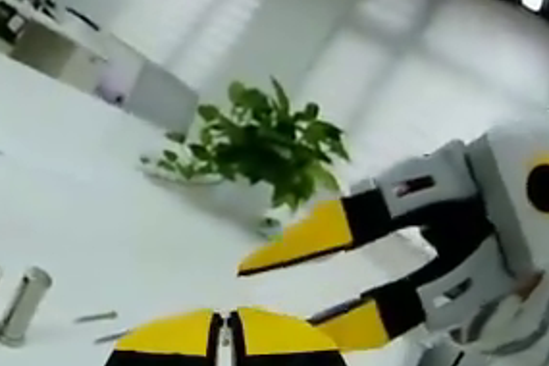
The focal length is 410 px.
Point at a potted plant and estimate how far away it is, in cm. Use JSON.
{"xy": [270, 143], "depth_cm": 96.9}
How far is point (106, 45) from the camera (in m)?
4.05
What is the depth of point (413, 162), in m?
0.18
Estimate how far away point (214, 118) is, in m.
1.03
